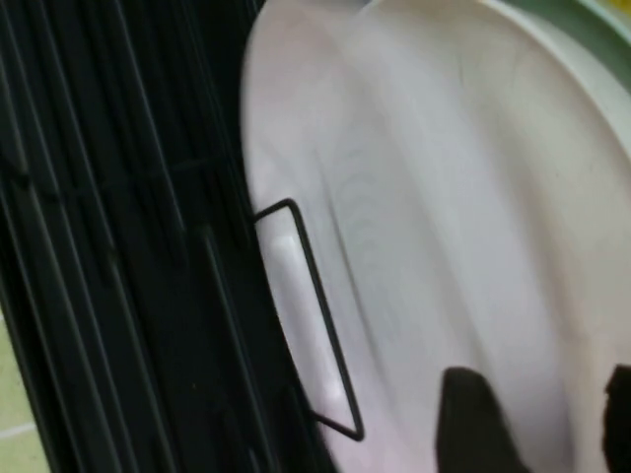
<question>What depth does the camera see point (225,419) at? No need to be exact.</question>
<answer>26 cm.</answer>
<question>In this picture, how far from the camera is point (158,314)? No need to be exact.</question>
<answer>25 cm.</answer>
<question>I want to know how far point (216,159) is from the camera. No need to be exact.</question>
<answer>26 cm.</answer>
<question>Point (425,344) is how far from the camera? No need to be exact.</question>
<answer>23 cm.</answer>
